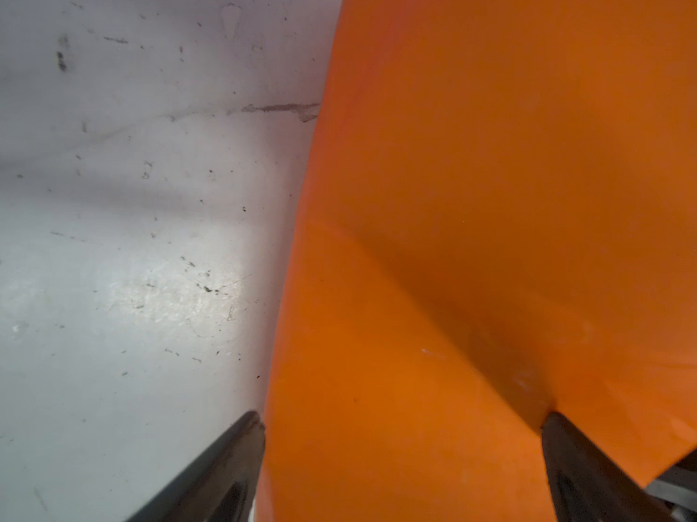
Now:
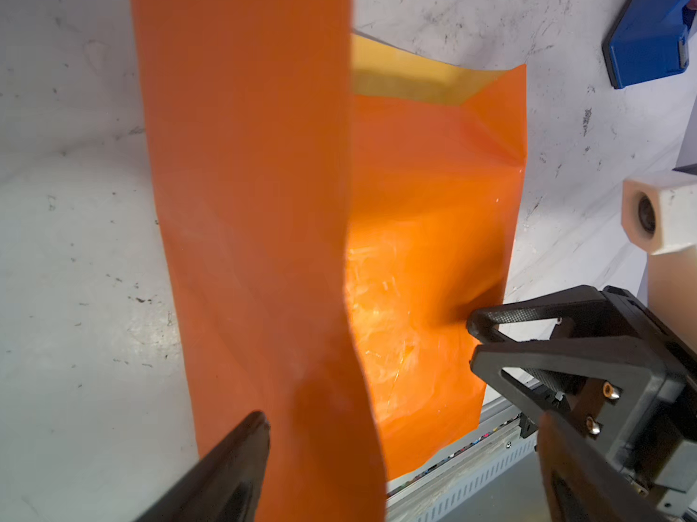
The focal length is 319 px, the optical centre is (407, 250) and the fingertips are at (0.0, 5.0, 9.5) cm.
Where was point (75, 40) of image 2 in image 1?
[214, 0]
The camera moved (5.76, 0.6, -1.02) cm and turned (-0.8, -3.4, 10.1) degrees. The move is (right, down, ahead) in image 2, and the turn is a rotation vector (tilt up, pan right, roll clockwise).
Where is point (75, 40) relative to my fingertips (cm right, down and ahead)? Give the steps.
Match in image 1: (214, 0)
Lens distortion: small
Without the rotation = (214, 0) rotated by (0.8, 3.4, -10.1) degrees = (198, 37)
Parallax in x = 198 − 75 = 123 px
Pixels from centre = 198 − 407 = -209 px
Depth = (focal length × move right − pixels from centre × move ahead) / parallax = (319 × 5.76 − (-209) × (-1.02)) / 123 = (1837.44 − 213.18) / 123 = 1624.26 / 123 = 13.2 cm
Right of the camera ≈ -13.8 cm
Down from the camera ≈ -8.2 cm
Offset = (right, down, depth) − fingertips = (-13.8, -8.2, 13.2) − (0.0, 5.0, 9.5) = (-13.8, -13.2, 3.7) cm
Would the fingertips close on that exact spot? no
